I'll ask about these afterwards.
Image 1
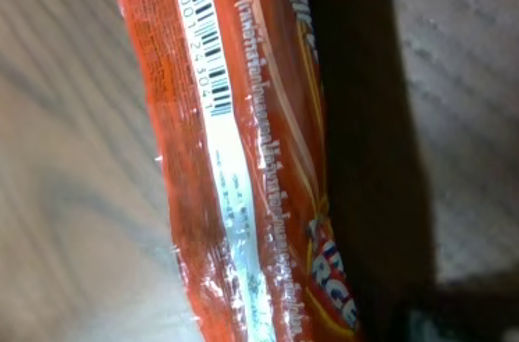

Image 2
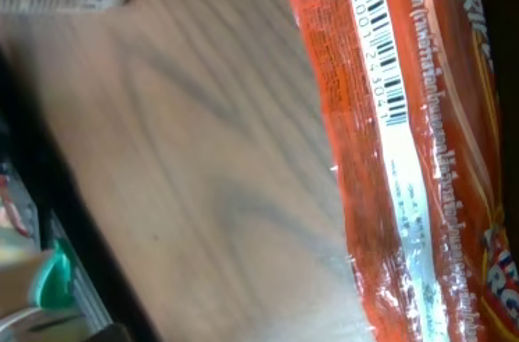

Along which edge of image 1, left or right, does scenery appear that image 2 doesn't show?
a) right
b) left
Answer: a
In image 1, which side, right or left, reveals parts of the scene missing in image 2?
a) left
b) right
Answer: b
